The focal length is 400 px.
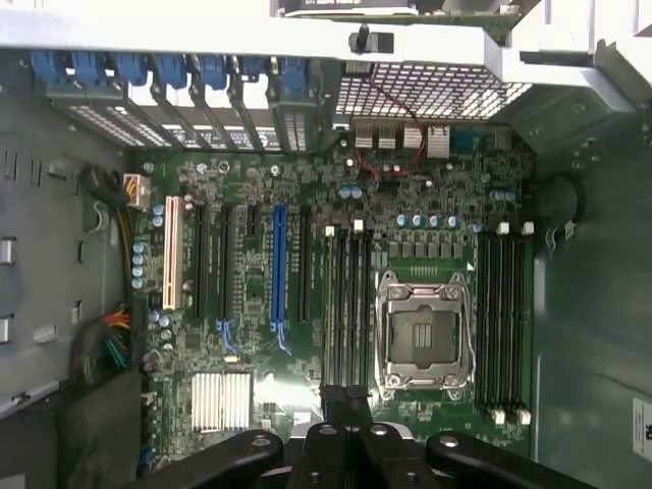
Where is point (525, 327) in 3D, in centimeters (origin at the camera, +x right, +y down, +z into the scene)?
(16.3, 6.4, 32.5)

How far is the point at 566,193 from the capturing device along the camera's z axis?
0.29 metres

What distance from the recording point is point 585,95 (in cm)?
20.2

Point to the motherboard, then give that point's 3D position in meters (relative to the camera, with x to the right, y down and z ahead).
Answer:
[306,183], at (-0.015, -0.052, 0.322)

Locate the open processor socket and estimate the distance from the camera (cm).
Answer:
[423, 335], 32.0 cm

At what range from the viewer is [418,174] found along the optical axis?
1.068 feet

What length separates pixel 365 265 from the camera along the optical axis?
317 millimetres

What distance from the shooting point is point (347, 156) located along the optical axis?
1.061 feet

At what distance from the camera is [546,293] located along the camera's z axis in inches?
12.40

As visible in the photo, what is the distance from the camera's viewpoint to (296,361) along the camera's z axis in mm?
319

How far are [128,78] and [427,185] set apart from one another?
0.22m

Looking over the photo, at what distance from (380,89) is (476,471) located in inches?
8.20

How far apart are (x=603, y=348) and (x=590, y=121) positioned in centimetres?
13.9

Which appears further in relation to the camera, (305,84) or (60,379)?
(60,379)

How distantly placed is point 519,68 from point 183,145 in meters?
0.23

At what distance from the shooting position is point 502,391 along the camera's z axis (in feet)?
1.05

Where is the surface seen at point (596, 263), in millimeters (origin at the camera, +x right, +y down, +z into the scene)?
(176, 9, 257)

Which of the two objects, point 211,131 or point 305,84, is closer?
point 305,84

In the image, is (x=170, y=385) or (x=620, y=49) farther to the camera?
(x=170, y=385)
